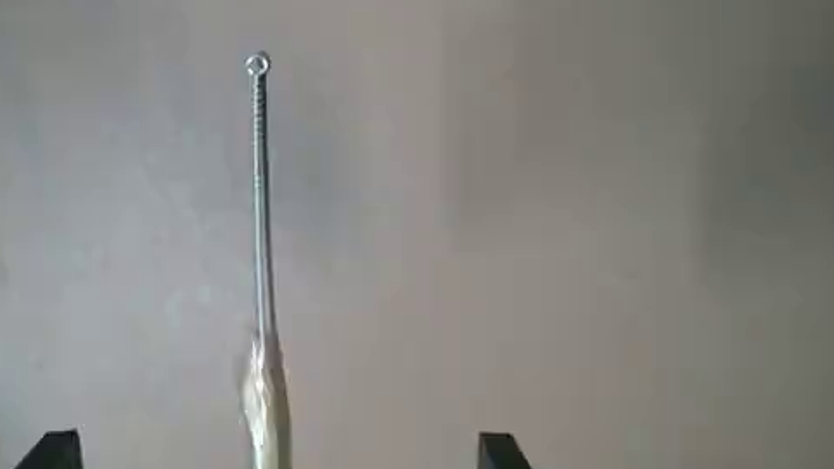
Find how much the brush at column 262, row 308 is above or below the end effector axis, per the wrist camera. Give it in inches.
0.2 in up
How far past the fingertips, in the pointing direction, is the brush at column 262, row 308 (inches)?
3.8 in
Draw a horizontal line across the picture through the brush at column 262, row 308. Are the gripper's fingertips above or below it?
below
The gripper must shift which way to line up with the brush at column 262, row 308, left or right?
left
